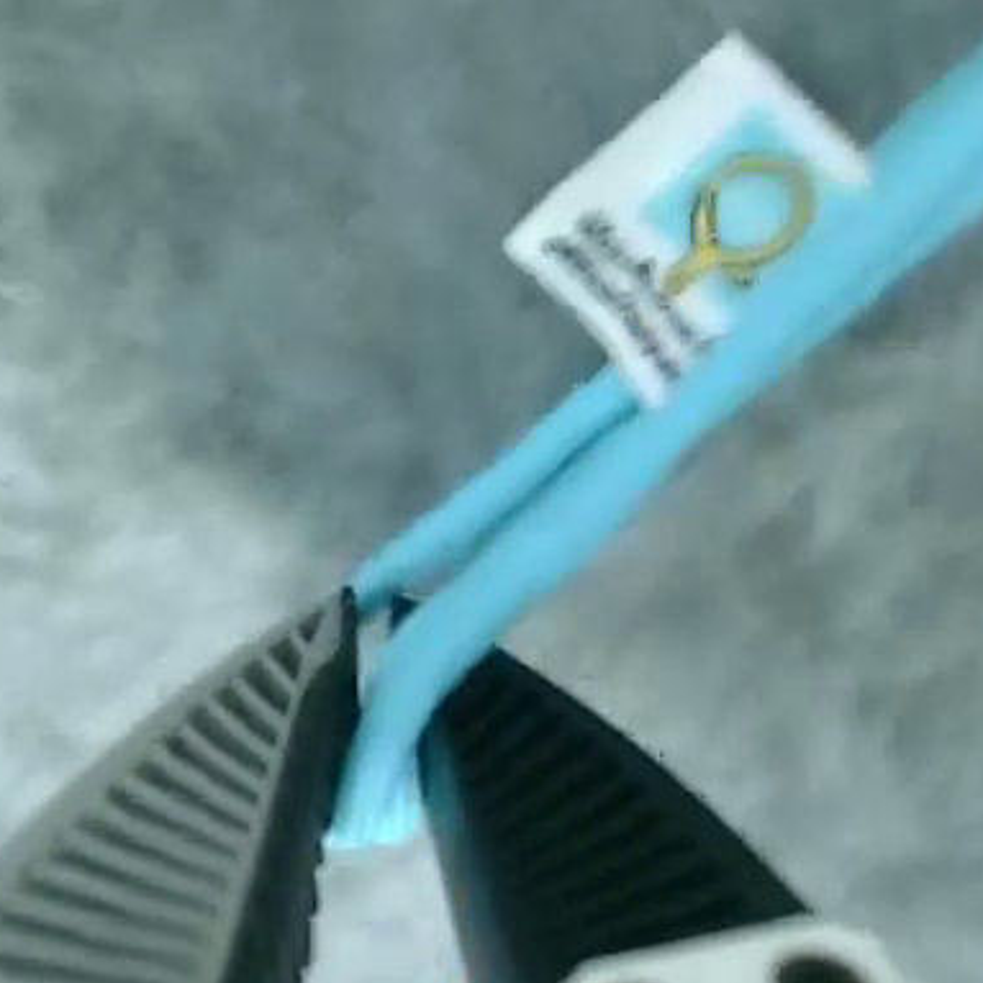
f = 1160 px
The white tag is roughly 0.019 meters across.
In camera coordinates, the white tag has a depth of 0.110 meters.
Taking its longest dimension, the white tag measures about 0.029 meters.
